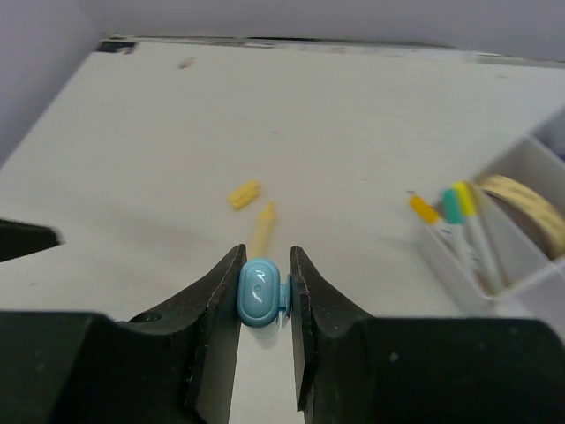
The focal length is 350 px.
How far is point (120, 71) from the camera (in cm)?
67.5
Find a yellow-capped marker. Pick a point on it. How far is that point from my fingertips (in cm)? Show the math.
Where the fingertips would meet: pixel (268, 255), depth ≈ 14.9 cm
Yellow-capped marker: pixel (245, 193), depth ≈ 44.7 cm
Forward = object depth - fingertip depth = 44.7 - 14.9 = 29.8 cm
Right of the fingertips ≈ -4.1 cm
Down from the fingertips ≈ -4.6 cm
Distance = √(forward² + right² + down²) = √(29.8² + (-4.1)² + (-4.6)²) = 30.4 cm
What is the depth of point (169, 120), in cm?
57.2
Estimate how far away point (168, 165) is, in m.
0.53
